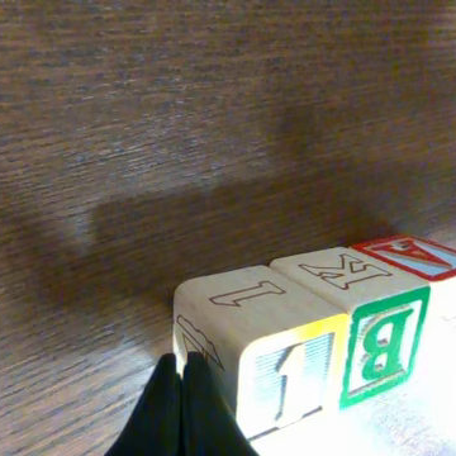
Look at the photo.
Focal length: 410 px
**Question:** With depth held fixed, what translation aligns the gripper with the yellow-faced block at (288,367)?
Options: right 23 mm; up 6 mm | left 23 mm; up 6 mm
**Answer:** right 23 mm; up 6 mm

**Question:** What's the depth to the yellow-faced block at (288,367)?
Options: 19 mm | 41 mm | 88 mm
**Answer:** 88 mm

